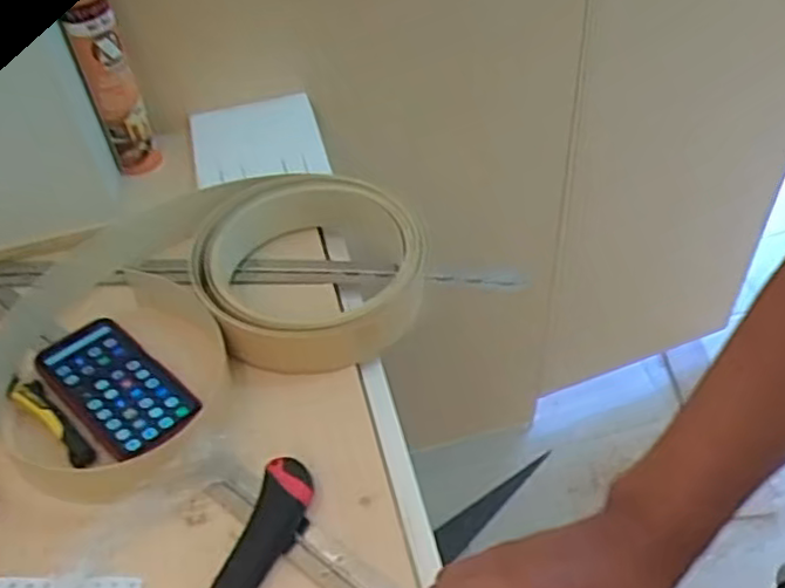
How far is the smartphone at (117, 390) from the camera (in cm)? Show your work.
Edges: (64, 336), (168, 440)
Actual span across the view ≈ 12.8 cm
Span in the image = √((168 − 64)² + (440 − 336)²) = 147 px
Focal length ≈ 760 px
Distance = focal length × actual span / span in the image = 760 × 12.8 / 147 = 66.2 cm
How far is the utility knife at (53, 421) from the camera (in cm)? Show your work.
Edges: (13, 377), (94, 463)
Actual span across the view ≈ 9.9 cm
Span in the image = √((94 − 13)² + (463 − 377)²) = 118 px
Distance = focal length × actual span / span in the image = 760 × 9.9 / 118 = 63.8 cm
